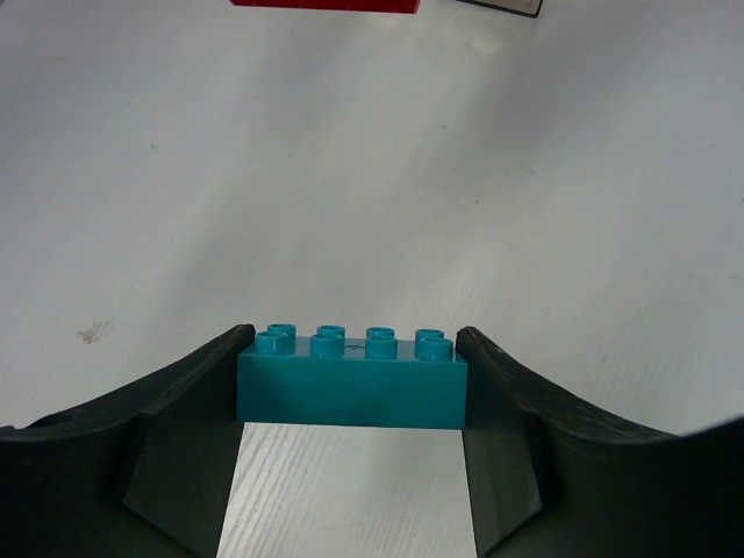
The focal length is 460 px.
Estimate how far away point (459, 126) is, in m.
0.315
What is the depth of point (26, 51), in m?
0.375
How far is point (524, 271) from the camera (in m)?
0.278
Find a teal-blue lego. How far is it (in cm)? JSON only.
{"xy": [380, 380], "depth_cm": 12.2}
